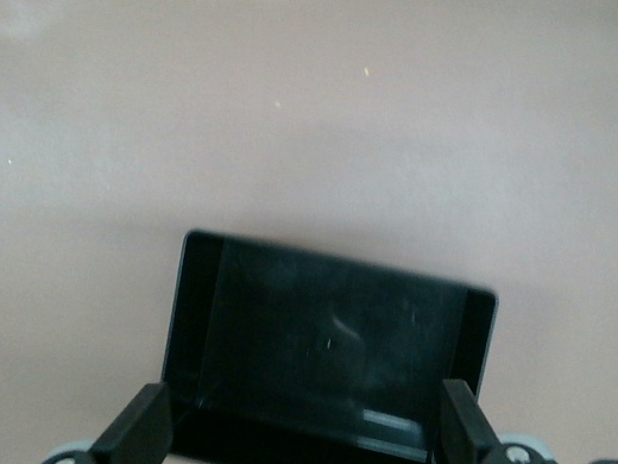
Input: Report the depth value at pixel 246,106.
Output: Roughly 56.0 cm
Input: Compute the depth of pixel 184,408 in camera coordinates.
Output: Roughly 57.7 cm
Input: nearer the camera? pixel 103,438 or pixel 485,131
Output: Pixel 103,438
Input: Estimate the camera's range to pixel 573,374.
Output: Roughly 51.7 cm
